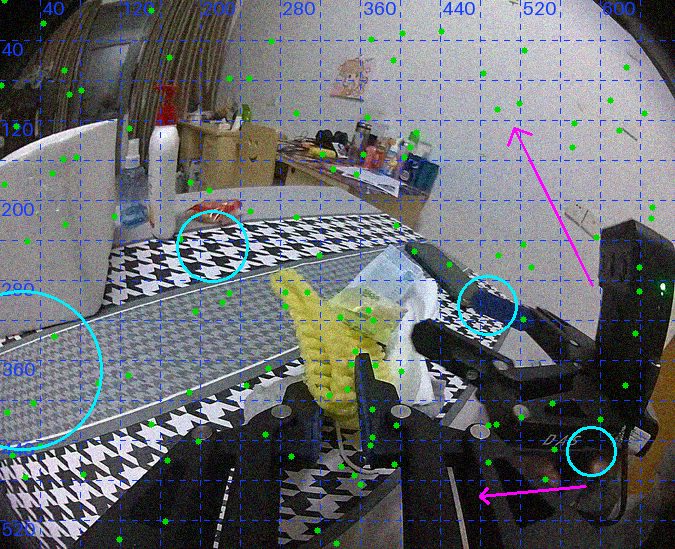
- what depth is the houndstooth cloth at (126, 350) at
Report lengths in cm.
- ~15.2 cm
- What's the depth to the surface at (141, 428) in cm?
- ~11.5 cm
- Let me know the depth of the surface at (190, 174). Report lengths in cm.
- ~196.4 cm
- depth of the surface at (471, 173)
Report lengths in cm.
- ~95.7 cm
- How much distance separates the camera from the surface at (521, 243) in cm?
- ~89.0 cm
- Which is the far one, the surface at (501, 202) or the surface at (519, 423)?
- the surface at (501, 202)
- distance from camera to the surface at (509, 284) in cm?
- ~97.2 cm
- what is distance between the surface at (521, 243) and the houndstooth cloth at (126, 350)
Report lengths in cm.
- ~122.3 cm
